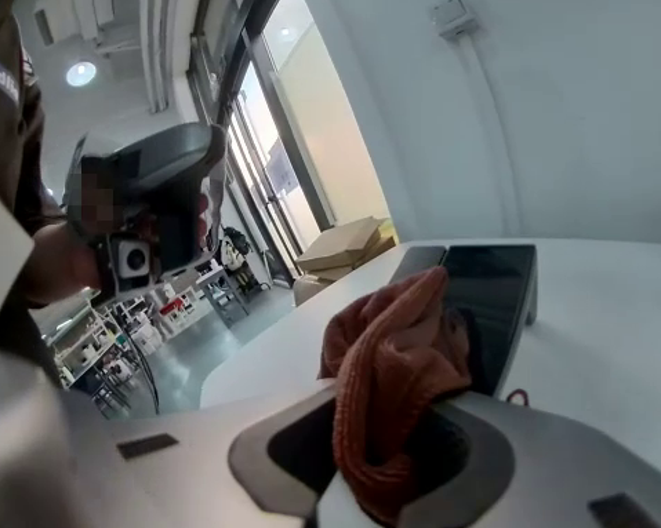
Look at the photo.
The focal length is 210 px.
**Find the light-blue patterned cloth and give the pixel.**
Not in the image.

